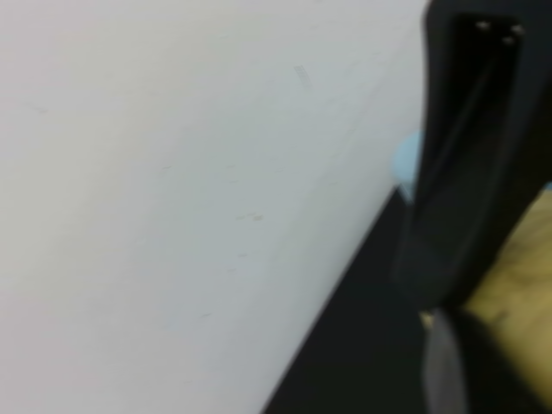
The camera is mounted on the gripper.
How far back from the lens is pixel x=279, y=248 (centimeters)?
56.0 cm.
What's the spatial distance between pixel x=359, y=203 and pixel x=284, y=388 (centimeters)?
22.8 cm.
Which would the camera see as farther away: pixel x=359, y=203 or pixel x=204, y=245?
Pixel x=359, y=203.
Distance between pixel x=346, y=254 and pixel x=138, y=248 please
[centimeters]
25.4 cm.
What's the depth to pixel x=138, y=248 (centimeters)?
47.3 cm.
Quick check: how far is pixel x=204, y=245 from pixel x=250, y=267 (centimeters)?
6.0 cm.
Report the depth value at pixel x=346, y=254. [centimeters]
62.0 cm.
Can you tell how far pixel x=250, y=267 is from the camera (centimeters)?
54.4 cm.
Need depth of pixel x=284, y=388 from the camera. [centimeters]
59.3 cm.
